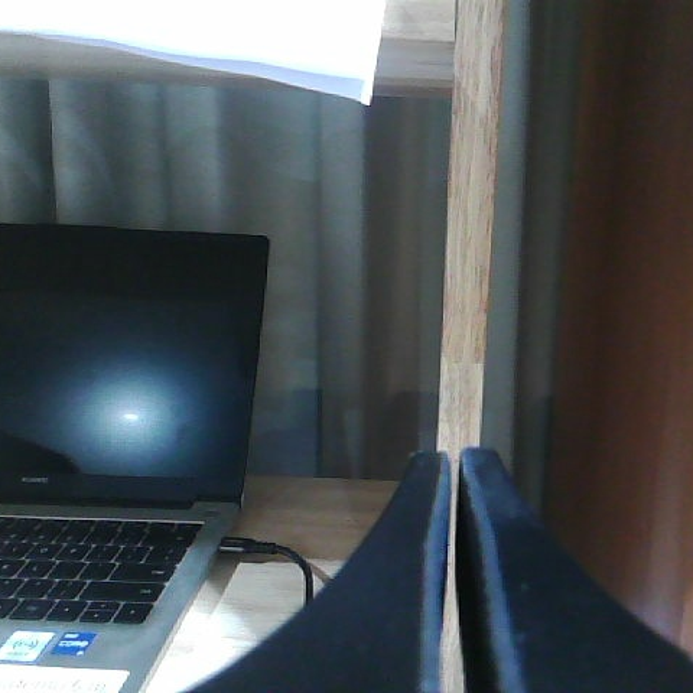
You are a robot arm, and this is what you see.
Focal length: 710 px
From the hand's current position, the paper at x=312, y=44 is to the left.
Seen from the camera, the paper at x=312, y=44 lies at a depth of 21.8 cm.
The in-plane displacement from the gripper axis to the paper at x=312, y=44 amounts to 4.1 cm left and 7.2 cm up.
